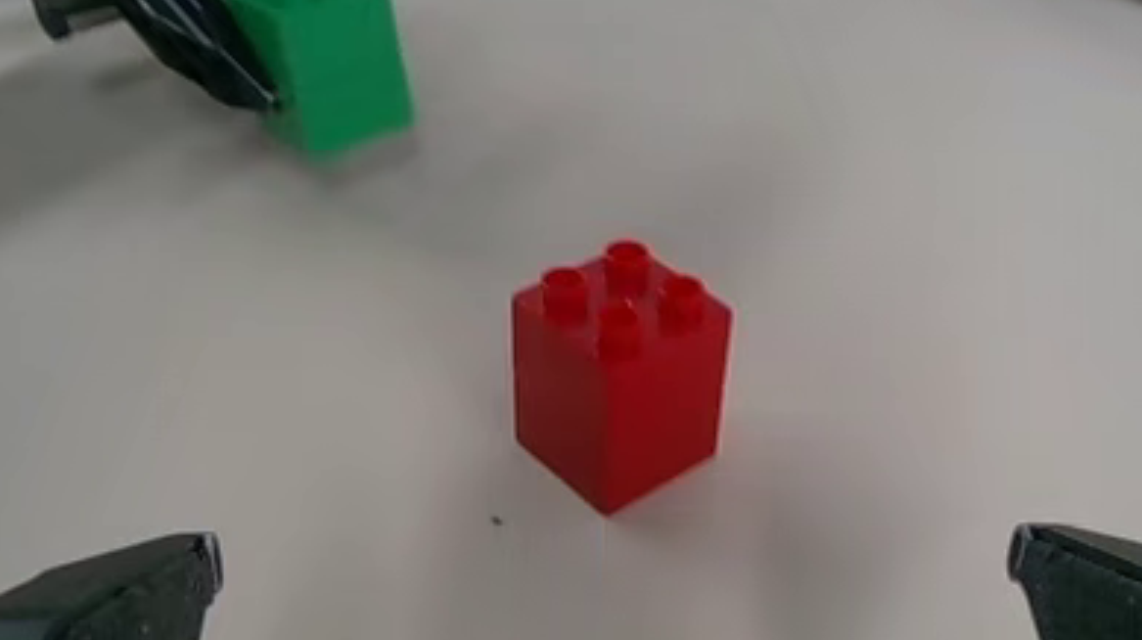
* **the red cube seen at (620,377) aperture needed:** 44 mm
